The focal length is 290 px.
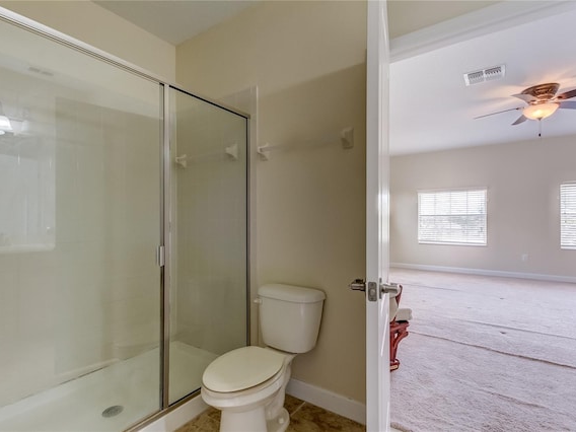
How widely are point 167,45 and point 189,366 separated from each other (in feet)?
8.32

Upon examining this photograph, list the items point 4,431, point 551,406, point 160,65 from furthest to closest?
point 160,65 > point 551,406 > point 4,431

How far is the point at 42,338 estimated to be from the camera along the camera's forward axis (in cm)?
176

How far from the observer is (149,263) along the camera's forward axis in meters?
1.87

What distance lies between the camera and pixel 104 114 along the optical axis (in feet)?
6.38

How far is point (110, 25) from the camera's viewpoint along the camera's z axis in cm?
213

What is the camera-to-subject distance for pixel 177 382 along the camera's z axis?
176 centimetres

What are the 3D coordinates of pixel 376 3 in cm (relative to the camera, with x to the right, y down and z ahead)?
(29, -69, 96)

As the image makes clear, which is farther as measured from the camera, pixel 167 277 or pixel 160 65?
pixel 160 65

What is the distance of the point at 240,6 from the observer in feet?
6.78

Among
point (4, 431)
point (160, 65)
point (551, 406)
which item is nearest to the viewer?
point (4, 431)

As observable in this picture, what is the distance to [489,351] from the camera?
8.20 feet

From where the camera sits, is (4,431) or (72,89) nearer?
(4,431)

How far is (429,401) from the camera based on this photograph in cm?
184

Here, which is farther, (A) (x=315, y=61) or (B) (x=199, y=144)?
(B) (x=199, y=144)

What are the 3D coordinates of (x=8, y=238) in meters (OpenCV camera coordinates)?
(-1.54, 0.12, 1.62)

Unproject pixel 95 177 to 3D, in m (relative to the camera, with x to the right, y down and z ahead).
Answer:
(-1.24, -0.25, 1.89)

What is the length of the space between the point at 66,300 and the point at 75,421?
669mm

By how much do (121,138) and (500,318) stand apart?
409cm

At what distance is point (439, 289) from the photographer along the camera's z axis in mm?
4637

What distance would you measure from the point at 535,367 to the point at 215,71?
3.35m

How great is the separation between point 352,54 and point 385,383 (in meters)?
1.66

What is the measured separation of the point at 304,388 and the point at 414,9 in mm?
2211
